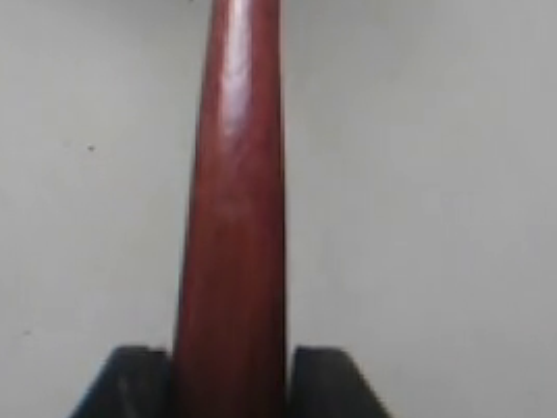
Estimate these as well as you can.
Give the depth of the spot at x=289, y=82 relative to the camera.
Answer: The camera is 28.1 cm from the spot at x=289, y=82.
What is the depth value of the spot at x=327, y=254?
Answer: 31.3 cm, roughly.
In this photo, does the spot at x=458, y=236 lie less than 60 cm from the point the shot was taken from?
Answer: yes
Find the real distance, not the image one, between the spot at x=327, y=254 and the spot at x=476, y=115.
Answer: Roughly 6.4 cm in a straight line.
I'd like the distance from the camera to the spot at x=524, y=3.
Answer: The spot at x=524, y=3 sits about 31.3 cm away.
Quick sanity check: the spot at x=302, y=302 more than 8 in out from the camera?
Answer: yes
